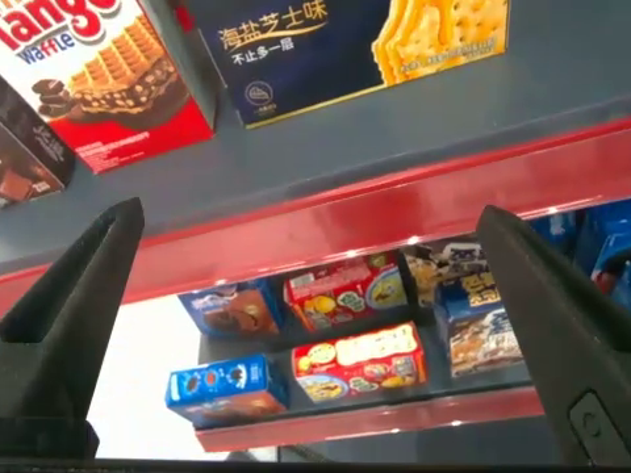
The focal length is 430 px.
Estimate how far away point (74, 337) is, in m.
0.085
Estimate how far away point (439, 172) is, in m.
0.206
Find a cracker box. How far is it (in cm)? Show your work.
Position in the image: (371, 361)
Endpoints: (296, 379), (422, 351)
Apparent span = sqrt((422 - 296)**2 + (379 - 351)**2) = 129 px
True span ~ 14.5 cm
Depth = focal length * true span / apparent span = 430 * 14.5 / 129 = 48.3 cm
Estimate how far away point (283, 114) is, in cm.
26.0
